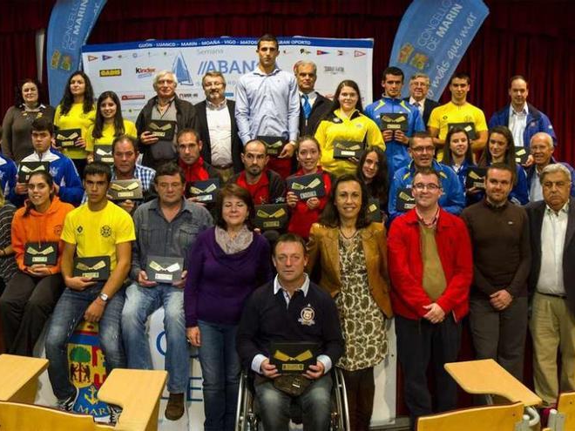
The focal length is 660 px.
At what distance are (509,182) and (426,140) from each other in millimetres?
741

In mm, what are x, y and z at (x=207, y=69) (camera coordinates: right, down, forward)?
(-883, -1621, 7230)

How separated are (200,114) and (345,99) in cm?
118

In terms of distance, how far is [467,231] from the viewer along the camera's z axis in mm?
3844

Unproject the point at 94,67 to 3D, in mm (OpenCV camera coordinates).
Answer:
(-2166, -1664, 7271)

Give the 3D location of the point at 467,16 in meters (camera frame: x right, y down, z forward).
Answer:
(1.89, -2.10, 7.03)

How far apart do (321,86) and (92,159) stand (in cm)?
306

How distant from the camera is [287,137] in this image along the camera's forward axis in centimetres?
536

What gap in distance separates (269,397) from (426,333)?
1045 mm

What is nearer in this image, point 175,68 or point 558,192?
point 558,192

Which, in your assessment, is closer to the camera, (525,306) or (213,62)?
(525,306)

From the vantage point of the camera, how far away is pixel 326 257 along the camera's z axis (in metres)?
3.70

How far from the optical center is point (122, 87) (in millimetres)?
7271

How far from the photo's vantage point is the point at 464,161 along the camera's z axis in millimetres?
4976

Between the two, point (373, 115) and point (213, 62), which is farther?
point (213, 62)

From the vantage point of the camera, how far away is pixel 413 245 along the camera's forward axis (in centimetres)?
373

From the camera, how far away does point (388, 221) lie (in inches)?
186

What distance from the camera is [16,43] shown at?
26.7 ft

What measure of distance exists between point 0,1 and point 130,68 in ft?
7.21

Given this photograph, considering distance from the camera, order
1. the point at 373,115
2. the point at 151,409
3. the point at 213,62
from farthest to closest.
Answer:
the point at 213,62
the point at 373,115
the point at 151,409

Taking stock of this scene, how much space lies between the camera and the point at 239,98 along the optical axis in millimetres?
5303

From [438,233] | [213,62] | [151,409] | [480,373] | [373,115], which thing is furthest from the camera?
[213,62]

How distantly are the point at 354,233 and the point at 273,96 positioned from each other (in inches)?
75.8
